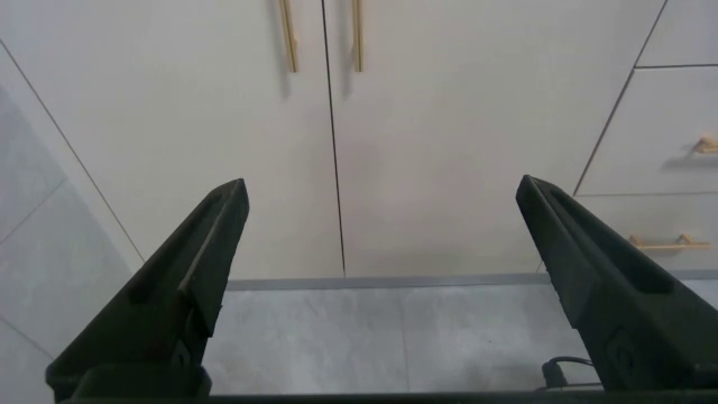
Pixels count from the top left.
From the look of it, the point at (83, 149) is 51.3 cm from the camera.
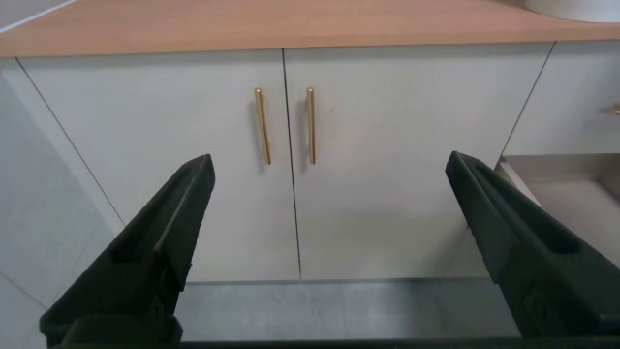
From the look of it, the point at (402, 97) is 48.2 cm from the camera.
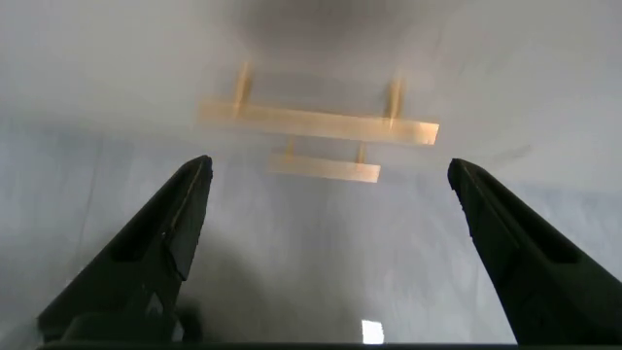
From the look of it, the point at (451, 259) is 54.5 cm from the camera.
